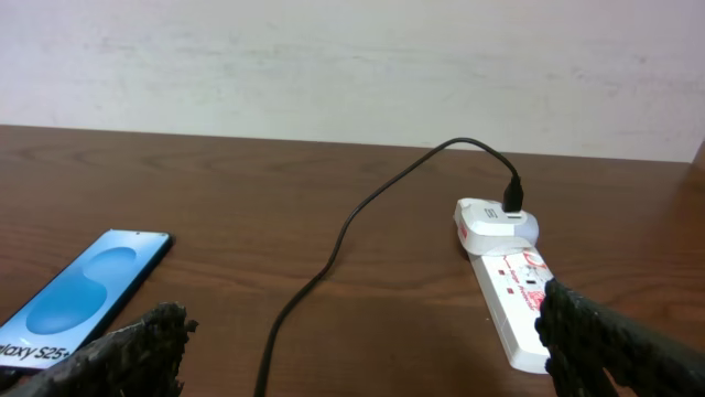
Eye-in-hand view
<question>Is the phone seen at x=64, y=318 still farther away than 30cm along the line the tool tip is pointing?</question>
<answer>no</answer>
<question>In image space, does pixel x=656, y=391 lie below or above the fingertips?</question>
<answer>In the picture, pixel x=656, y=391 is below the fingertips.</answer>
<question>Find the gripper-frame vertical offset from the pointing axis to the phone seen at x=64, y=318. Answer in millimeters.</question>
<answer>The gripper's vertical error to the phone seen at x=64, y=318, expressed in its own frame, is 129mm down.</answer>
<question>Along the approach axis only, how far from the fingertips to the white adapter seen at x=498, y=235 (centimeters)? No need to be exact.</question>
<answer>Still 21cm.</answer>
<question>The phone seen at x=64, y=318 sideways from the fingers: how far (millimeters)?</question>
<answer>222mm left to line up with the phone seen at x=64, y=318.</answer>
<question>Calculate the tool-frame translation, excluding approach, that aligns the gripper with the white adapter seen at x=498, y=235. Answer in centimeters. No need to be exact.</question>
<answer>Aligning the claw with the white adapter seen at x=498, y=235 in gripper coordinates takes 13cm right and 9cm down.</answer>
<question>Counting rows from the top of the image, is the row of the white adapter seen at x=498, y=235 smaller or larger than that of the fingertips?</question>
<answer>The row number is smaller for the white adapter seen at x=498, y=235.</answer>
